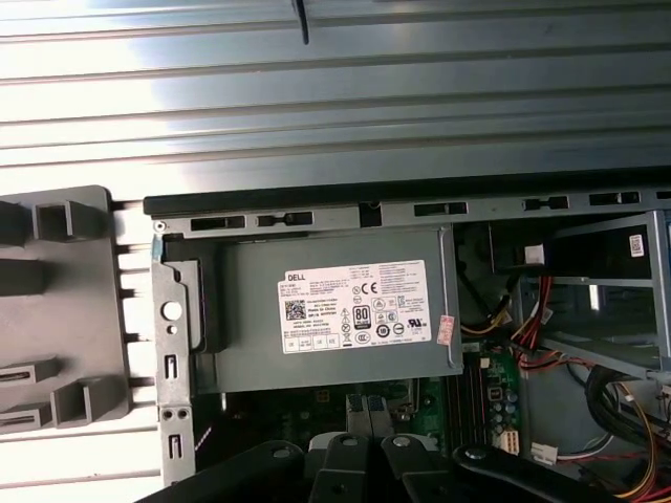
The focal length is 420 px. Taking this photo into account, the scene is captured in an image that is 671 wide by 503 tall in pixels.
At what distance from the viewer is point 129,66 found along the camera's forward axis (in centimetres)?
37.6

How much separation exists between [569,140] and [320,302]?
12.30 inches

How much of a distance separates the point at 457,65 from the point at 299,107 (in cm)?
15.3

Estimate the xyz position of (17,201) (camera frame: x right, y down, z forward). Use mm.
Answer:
(-284, -49, 365)

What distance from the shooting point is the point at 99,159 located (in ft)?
1.221

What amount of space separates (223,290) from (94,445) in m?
0.264

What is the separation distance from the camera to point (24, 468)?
0.362 metres

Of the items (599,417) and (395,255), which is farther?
(599,417)

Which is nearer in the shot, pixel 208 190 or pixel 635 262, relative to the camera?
pixel 635 262

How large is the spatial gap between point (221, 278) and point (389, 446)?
0.433ft

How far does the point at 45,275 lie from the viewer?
1.187 ft

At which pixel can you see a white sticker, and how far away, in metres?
(354, 307), 0.216 metres

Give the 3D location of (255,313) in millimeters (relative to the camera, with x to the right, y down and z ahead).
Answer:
(-41, 29, 214)

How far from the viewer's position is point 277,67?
1.245ft

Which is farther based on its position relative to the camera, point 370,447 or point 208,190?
point 208,190

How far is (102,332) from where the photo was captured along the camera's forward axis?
0.362 m

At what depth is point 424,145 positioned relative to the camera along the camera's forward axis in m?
0.380

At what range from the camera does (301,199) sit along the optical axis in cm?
20.6
